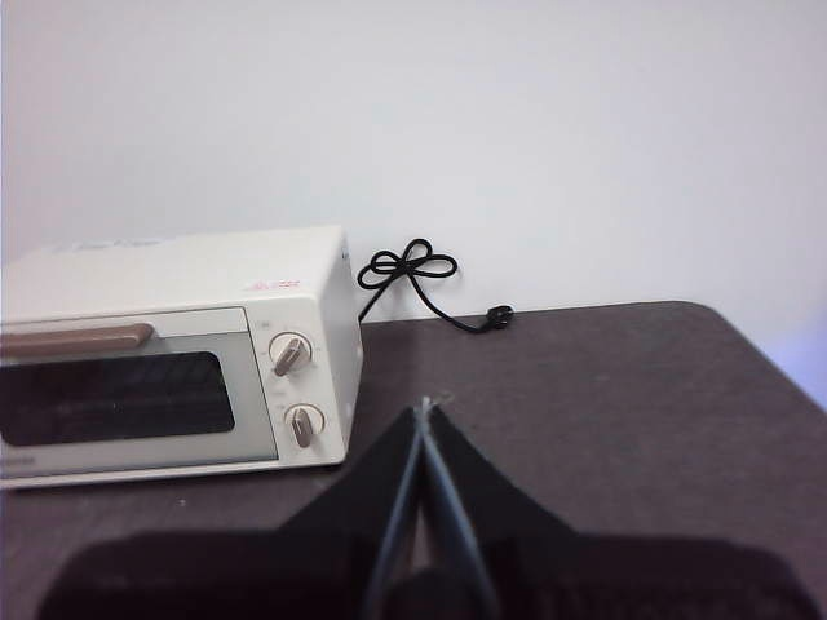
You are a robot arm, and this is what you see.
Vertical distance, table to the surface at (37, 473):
3.8 cm
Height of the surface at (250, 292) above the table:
20.1 cm
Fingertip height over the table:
30.7 cm
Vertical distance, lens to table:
38.6 cm
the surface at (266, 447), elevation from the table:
4.9 cm
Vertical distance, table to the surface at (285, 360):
15.0 cm
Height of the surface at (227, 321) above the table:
18.3 cm
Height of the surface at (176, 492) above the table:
0.0 cm
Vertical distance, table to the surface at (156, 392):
11.8 cm
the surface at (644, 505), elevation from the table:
0.0 cm
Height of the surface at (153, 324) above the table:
18.5 cm
